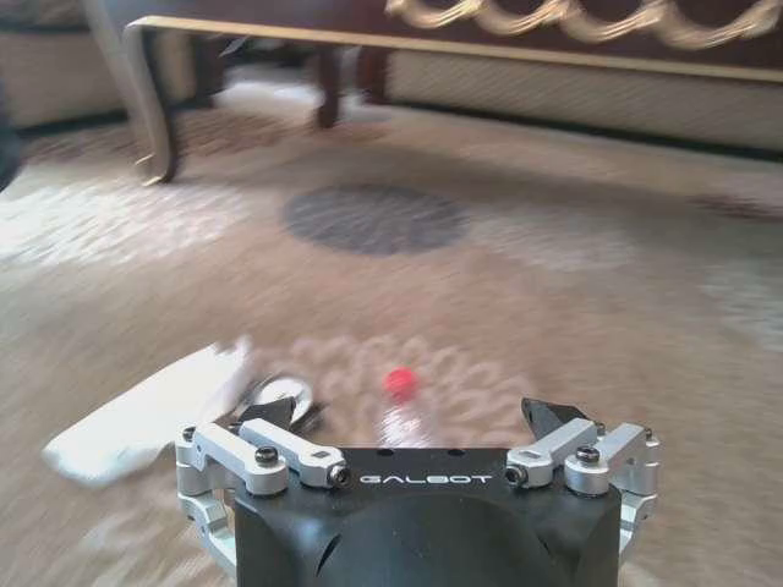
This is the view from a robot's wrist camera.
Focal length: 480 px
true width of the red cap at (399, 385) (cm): 3.4
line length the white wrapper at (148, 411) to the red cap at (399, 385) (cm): 24.6
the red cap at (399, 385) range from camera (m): 0.475
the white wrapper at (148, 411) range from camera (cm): 46.3
